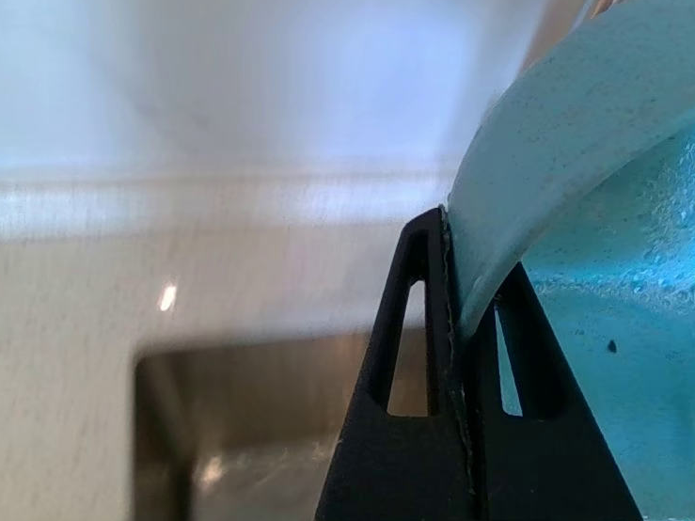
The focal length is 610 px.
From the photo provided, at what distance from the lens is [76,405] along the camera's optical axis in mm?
346

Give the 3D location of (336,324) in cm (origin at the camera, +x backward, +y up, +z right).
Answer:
(-40.9, -4.3, -0.6)

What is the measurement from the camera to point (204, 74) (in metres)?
0.360

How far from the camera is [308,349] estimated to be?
1.429 feet

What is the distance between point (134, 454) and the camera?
34.0cm

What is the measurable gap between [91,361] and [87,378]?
1.1 centimetres

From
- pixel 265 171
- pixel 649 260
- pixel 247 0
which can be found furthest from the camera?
pixel 265 171

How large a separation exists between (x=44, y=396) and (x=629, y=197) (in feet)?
1.056

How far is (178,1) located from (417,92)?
152mm

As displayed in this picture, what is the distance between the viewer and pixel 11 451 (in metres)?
0.327

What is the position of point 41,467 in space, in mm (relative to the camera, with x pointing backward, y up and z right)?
(-325, -107, -156)

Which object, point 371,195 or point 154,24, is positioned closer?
point 154,24

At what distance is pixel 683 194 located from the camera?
13.9cm

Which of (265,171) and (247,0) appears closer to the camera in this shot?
(247,0)

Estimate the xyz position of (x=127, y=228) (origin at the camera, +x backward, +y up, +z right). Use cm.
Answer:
(-41.7, 2.1, -14.4)

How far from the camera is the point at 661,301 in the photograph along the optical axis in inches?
5.82

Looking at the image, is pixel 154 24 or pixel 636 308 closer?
pixel 636 308

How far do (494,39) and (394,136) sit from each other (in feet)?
0.296

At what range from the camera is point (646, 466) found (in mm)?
129

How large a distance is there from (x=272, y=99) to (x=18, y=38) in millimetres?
136

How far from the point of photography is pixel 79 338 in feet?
1.209

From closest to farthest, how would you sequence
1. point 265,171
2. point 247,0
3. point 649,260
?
point 649,260 < point 247,0 < point 265,171

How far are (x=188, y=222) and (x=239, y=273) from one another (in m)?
0.053
